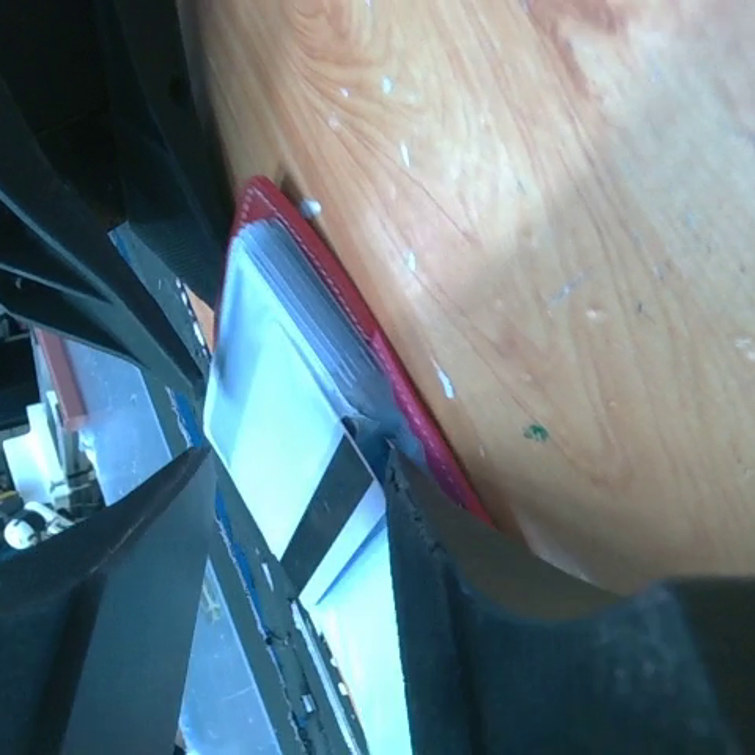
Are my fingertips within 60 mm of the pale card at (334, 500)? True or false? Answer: True
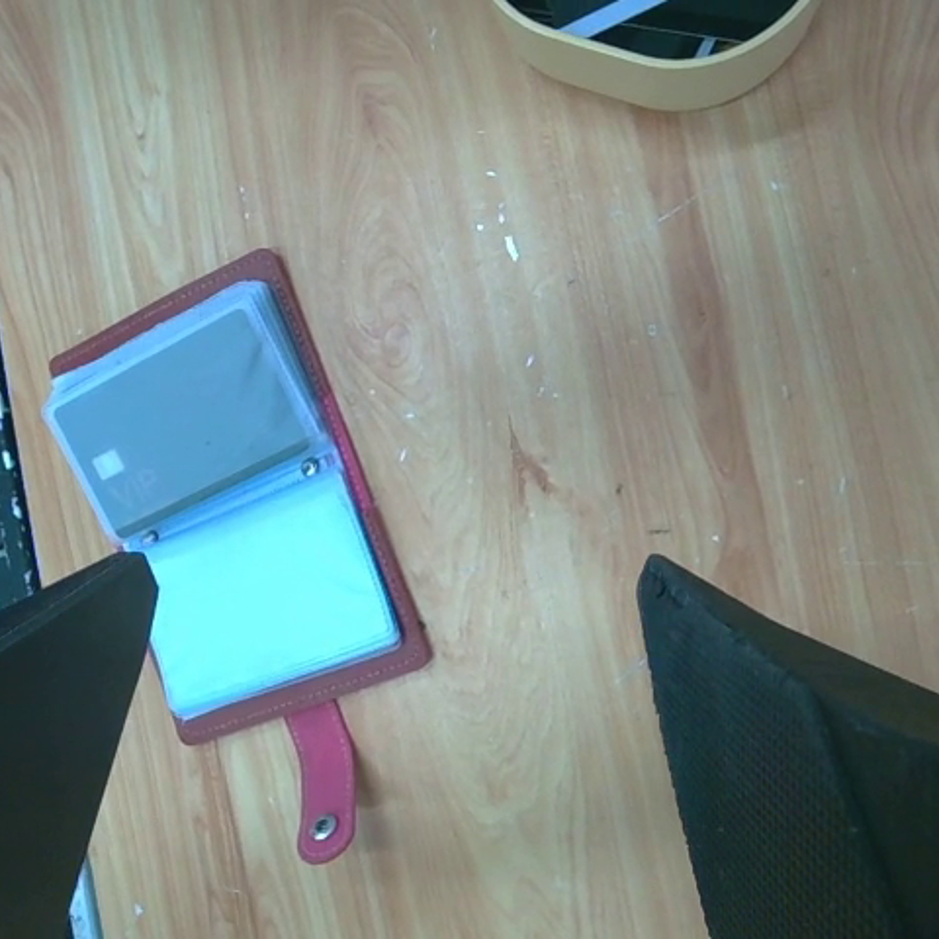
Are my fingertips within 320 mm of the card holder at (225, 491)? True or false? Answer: True
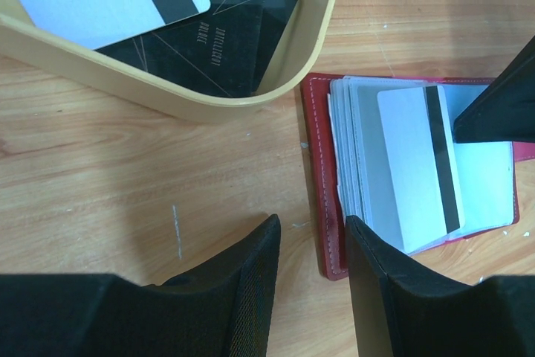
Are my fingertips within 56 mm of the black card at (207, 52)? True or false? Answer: False
